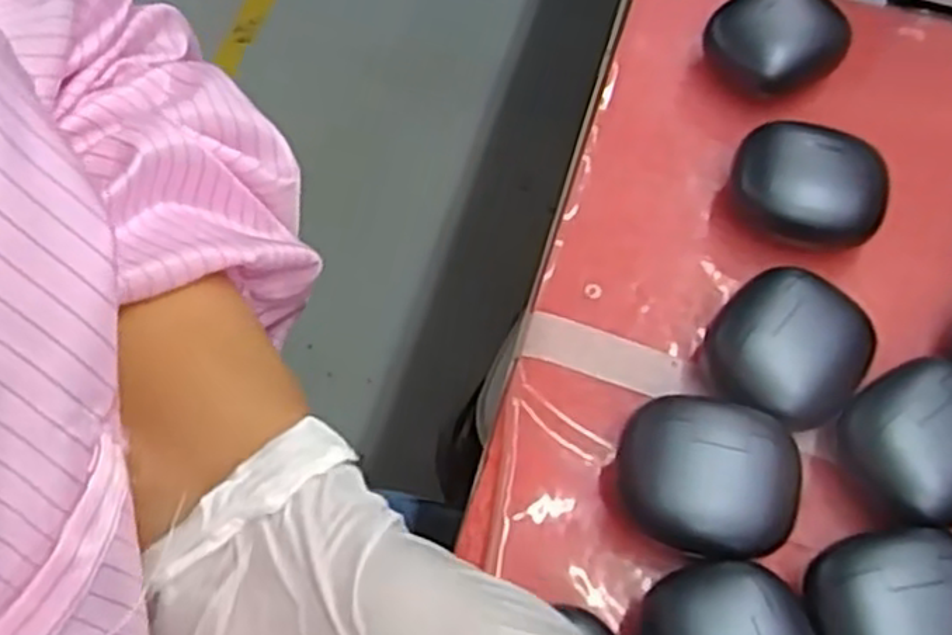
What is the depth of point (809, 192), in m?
0.349
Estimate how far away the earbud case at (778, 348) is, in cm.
32.7
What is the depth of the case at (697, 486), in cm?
30.4
